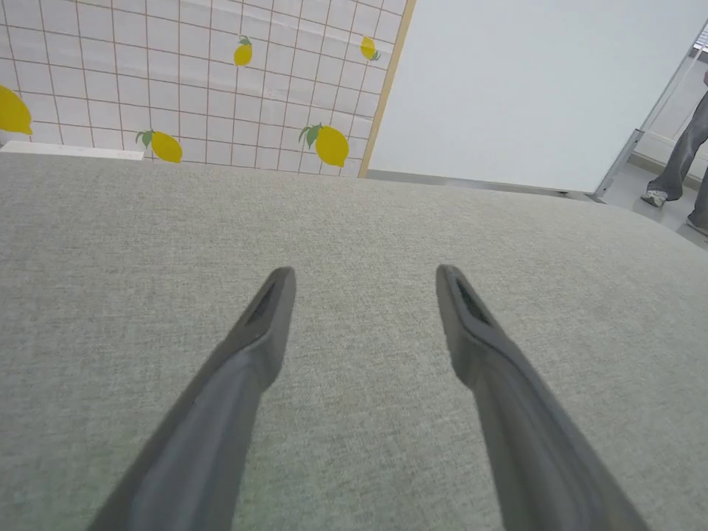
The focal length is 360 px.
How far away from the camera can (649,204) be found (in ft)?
6.080

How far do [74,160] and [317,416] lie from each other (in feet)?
0.768

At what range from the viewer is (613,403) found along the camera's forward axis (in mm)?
165

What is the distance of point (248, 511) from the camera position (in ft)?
0.317

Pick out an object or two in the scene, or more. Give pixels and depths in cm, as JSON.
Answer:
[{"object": "tiled wall", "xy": [103, 60], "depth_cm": 57.0}, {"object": "plain white board", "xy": [523, 89], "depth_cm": 105.6}]

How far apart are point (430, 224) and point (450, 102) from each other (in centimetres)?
88.5

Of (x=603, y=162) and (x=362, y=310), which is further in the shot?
(x=603, y=162)

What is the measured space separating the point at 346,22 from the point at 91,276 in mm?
693

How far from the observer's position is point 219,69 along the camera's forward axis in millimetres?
634

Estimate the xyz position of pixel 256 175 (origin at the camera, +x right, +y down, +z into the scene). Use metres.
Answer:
(-0.075, -0.069, 0.272)

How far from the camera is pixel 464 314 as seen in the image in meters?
0.085

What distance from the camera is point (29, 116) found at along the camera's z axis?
586 mm

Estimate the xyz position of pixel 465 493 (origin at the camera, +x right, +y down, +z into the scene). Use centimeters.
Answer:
(3.6, 7.3, 11.6)

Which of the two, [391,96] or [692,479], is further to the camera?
[391,96]

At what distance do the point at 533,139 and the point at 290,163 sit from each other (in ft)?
2.886

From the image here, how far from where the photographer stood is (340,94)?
734mm

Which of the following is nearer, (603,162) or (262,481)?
(262,481)

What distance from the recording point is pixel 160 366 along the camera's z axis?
121 mm
